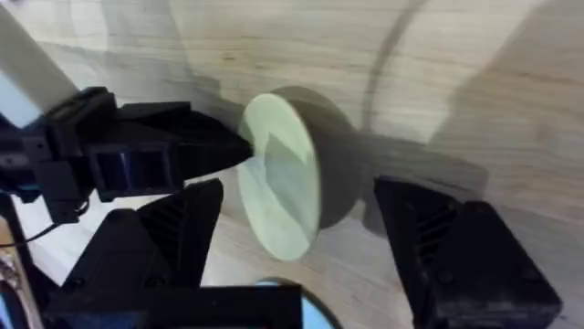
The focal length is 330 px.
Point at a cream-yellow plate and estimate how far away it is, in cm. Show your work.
Location: (278, 175)
Edges: (273, 94), (284, 259)
Apparent size = √((284 - 273)² + (259 - 94)²) = 165 px
Real size ≈ 11.2 cm
Depth = focal length · real size / apparent size = 330 · 11.2 / 165 = 22.4 cm
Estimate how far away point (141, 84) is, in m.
0.326
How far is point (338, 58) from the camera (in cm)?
20.7
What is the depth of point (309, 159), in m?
0.193
